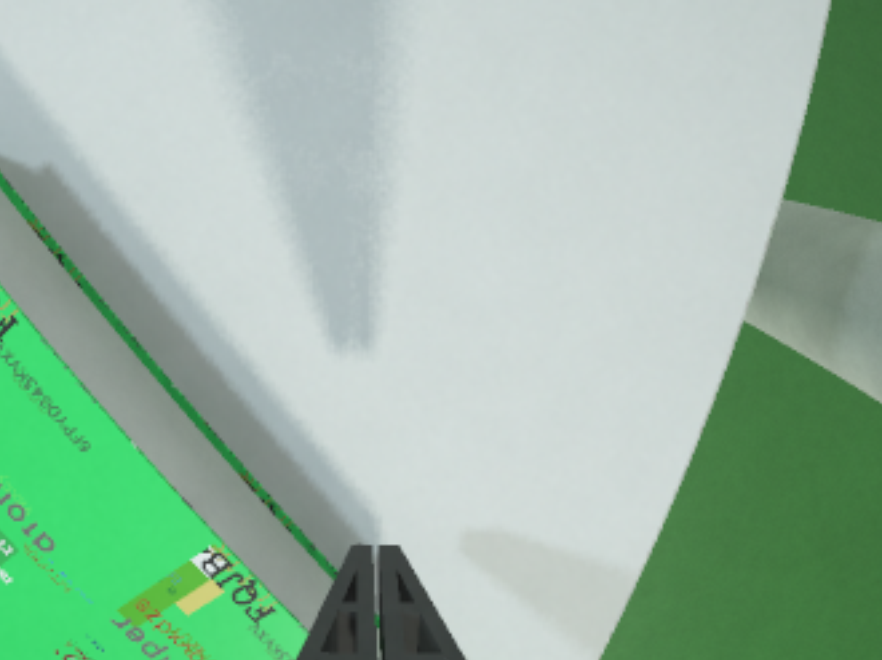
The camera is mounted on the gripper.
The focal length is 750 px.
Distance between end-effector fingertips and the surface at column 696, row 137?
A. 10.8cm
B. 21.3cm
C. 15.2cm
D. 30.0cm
A
